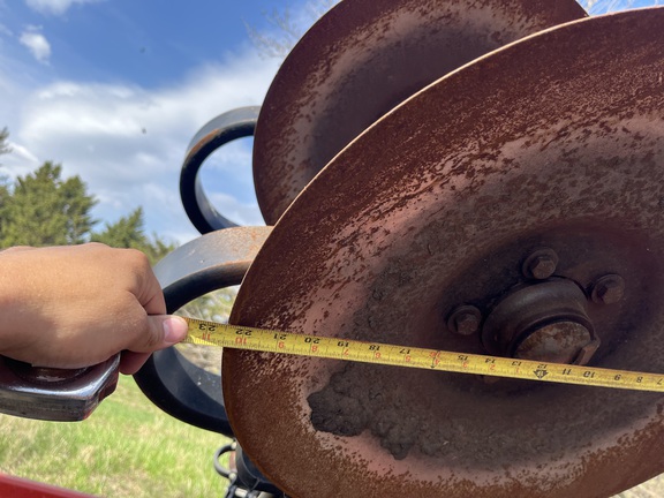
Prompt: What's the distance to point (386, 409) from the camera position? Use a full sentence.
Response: In camera coordinates, point (386, 409) has a depth of 86.5 centimetres.

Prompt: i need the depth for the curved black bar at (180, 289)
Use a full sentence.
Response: The z-distance from the camera to the curved black bar at (180, 289) is 89.5 centimetres.

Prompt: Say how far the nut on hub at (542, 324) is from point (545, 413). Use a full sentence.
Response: From the nut on hub at (542, 324) to point (545, 413) it is 13.4 centimetres.

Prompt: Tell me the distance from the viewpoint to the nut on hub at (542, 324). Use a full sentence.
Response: The camera is separated from the nut on hub at (542, 324) by 82.3 centimetres.

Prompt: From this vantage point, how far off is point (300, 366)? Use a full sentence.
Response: Along the camera's viewing axis, point (300, 366) is 82.0 centimetres out.

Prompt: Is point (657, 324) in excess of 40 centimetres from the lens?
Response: yes

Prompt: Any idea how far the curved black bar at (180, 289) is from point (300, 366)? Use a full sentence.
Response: A string stretched from the curved black bar at (180, 289) to point (300, 366) would measure 15.9 centimetres.

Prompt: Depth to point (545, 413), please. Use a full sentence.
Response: The depth at point (545, 413) is 91.0 centimetres.

